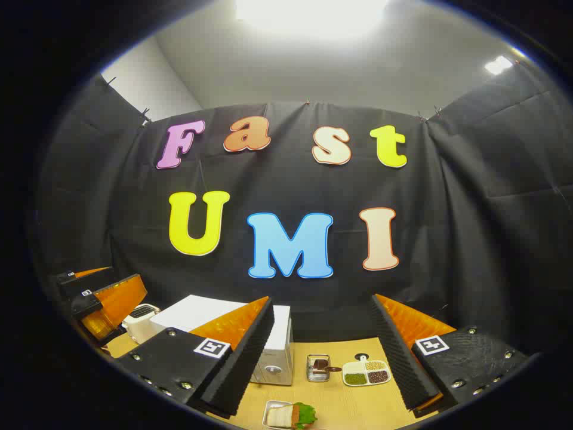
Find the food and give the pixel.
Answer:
(290, 414)

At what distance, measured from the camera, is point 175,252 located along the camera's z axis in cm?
74.3

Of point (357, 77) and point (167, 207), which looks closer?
point (167, 207)

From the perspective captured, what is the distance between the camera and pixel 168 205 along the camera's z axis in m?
0.773

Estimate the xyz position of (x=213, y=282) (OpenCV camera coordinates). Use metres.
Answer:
(-0.323, 0.318, 0.733)

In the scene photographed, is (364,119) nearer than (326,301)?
No

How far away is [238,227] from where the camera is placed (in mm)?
767

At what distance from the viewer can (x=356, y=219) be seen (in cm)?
76.1

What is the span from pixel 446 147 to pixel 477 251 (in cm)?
60.9

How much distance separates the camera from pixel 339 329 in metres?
0.678

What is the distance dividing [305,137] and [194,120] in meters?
0.635

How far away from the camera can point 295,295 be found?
721mm

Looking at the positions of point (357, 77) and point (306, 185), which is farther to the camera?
point (357, 77)

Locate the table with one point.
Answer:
[348, 403]

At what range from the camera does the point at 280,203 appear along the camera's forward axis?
777 mm

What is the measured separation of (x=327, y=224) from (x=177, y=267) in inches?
27.85

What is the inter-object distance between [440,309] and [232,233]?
105.7 cm

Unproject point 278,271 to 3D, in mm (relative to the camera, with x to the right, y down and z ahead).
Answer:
(-38, 257, 741)

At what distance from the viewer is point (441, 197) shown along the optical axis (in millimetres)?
696
